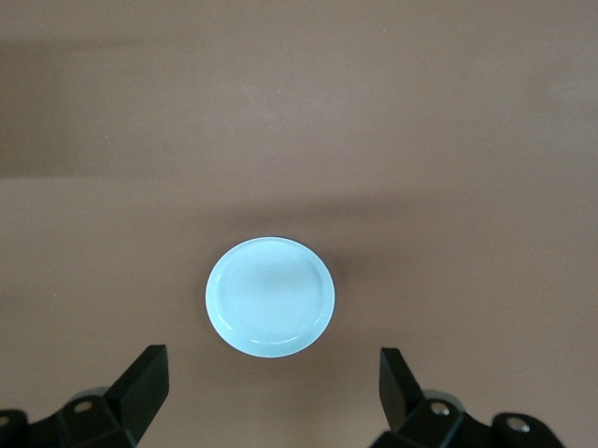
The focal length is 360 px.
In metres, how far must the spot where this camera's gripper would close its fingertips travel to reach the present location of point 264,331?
0.386

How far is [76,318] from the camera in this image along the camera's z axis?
52.5 centimetres

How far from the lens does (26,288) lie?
20.28 inches

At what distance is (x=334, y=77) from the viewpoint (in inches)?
18.83

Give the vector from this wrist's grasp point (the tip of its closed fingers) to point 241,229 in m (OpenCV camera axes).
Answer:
(-0.074, -0.055, 0.348)

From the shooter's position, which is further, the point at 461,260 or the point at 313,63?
the point at 461,260

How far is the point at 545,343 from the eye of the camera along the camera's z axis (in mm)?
558

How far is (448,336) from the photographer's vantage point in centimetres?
55.0

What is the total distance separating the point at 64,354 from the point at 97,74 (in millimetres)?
406

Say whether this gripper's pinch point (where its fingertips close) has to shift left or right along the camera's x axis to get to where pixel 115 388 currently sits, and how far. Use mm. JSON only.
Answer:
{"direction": "left", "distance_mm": 50}

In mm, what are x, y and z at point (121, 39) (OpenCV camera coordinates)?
(-231, -239, 461)

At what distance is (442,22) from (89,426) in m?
0.549

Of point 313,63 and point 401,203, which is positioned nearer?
point 313,63

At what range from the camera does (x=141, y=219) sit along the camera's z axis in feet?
1.652

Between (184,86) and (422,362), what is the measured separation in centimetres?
53.0

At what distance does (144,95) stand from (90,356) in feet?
1.274

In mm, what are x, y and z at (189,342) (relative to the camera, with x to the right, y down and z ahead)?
(-168, 175, 539)

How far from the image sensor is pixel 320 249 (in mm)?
521

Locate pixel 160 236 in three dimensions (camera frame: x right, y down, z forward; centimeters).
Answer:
(-19.9, 1.6, 50.9)

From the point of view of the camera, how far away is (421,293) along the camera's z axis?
53.7 centimetres

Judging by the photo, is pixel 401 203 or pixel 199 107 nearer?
pixel 199 107

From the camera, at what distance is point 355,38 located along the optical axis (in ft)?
1.543

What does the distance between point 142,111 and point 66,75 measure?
0.105m

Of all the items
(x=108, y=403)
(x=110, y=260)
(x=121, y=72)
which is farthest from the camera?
(x=110, y=260)

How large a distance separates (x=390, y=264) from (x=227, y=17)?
0.400 metres

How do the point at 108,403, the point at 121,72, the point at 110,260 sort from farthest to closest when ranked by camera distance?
1. the point at 110,260
2. the point at 121,72
3. the point at 108,403

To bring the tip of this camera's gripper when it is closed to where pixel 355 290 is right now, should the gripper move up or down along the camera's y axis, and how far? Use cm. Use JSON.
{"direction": "down", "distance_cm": 3.7}
